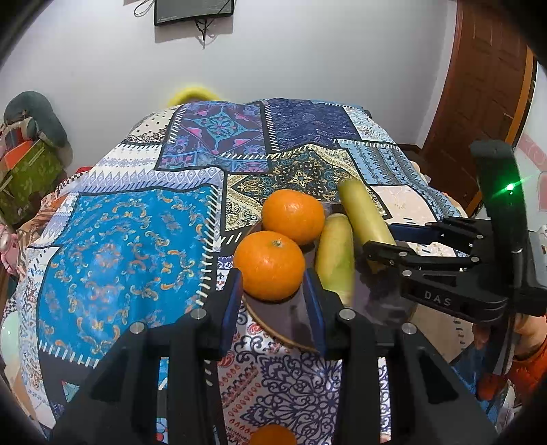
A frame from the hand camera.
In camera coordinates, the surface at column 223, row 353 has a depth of 7 cm.
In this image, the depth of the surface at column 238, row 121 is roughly 42 cm.
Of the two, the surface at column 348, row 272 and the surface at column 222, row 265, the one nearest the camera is the surface at column 348, row 272.
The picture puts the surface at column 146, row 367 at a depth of 5 cm.
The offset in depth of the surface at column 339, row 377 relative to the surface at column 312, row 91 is -101 cm.
